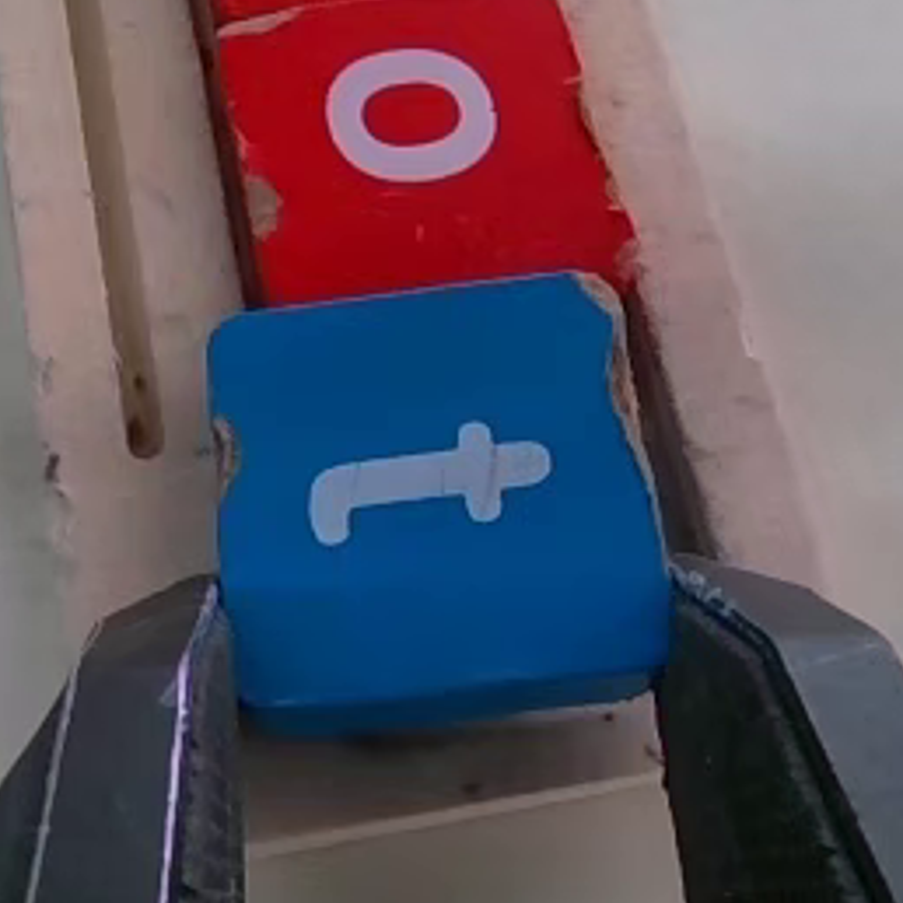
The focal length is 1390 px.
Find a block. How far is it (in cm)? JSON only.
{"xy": [439, 519], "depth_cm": 9.5}
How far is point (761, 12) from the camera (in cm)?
12.9
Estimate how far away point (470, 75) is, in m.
0.115
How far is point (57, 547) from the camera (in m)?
0.109
